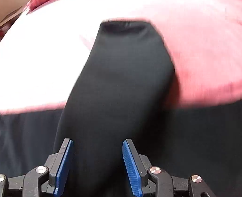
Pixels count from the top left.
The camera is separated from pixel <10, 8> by 110.2 cm.
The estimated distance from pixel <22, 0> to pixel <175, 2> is 169.7 cm.
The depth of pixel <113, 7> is 41.3 cm.
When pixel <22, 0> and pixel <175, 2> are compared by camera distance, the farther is pixel <22, 0>.
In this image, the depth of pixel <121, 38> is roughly 26.1 cm.
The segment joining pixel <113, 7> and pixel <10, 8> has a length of 165.8 cm.
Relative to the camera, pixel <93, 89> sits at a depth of 17.6 cm.
